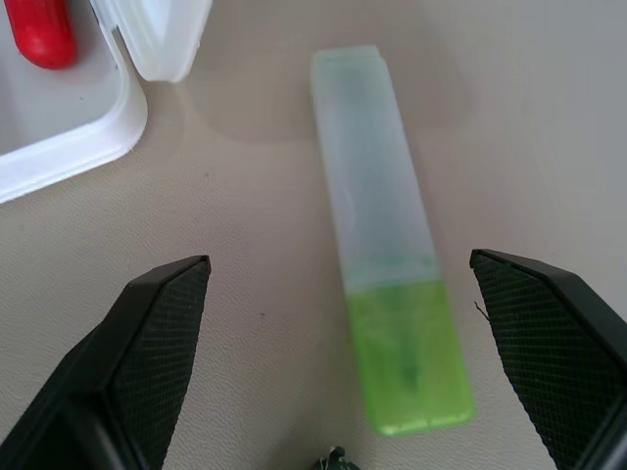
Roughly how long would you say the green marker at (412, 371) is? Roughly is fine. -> 11 cm
